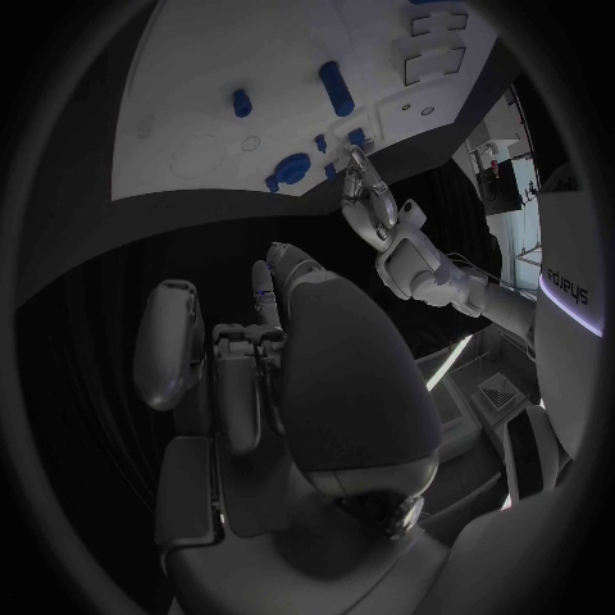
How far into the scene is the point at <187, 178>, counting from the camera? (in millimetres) 158 millimetres.
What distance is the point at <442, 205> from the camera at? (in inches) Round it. 40 inches.
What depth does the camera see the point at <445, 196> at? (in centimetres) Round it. 101 centimetres.
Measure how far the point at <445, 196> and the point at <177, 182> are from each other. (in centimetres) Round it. 167 centimetres.
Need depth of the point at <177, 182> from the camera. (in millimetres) 152 millimetres.
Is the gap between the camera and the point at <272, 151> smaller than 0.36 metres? Yes.
